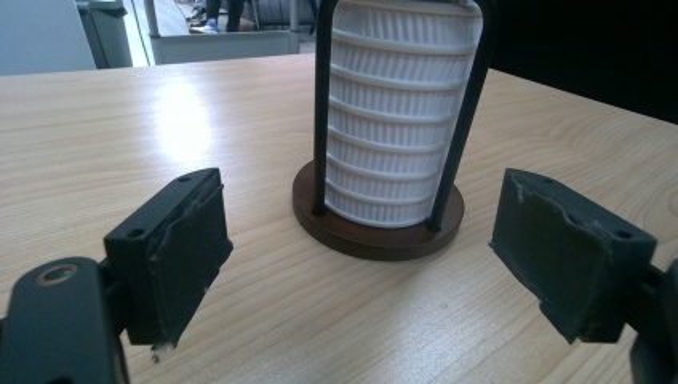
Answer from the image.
Q1. Judge whether the spot at pixel (378, 84) lies more than 0.1 m away from the camera. Answer yes or no.
A1. yes

Q2. Let me know the depth of the spot at pixel (339, 322). Answer in m.
A2. roughly 0.150 m

Q3. Find the distance between the spot at pixel (258, 175) and the spot at pixel (186, 82). Answer in m.
A3. roughly 0.229 m

Q4. Compute the depth of the spot at pixel (646, 175) in camera coordinates. Answer in m.
A4. roughly 0.288 m

